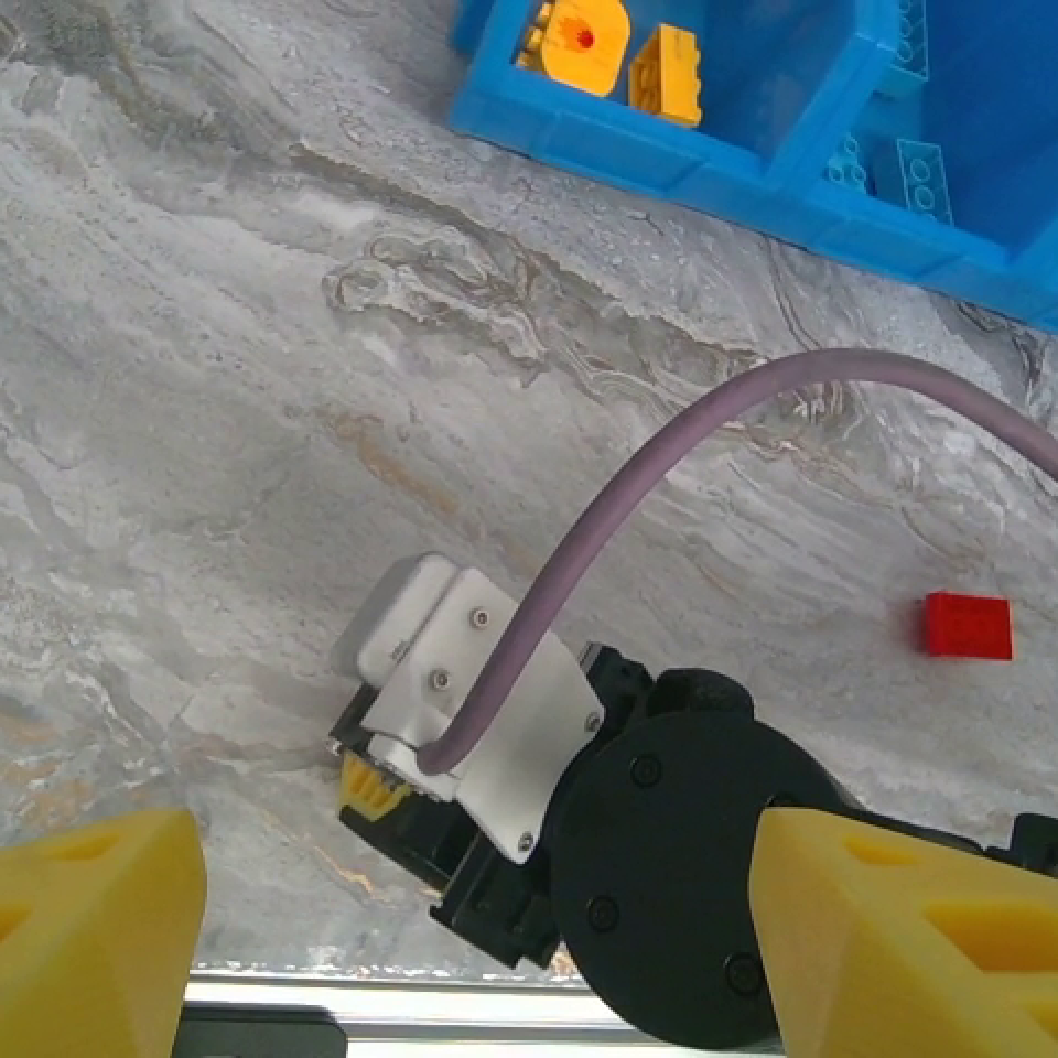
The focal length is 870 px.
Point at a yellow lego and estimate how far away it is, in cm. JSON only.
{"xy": [666, 65], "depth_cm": 40.9}
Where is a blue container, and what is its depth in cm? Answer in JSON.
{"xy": [1023, 100], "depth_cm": 44.5}
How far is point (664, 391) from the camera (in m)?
0.42
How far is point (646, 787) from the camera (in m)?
0.16
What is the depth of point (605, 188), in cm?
42.7
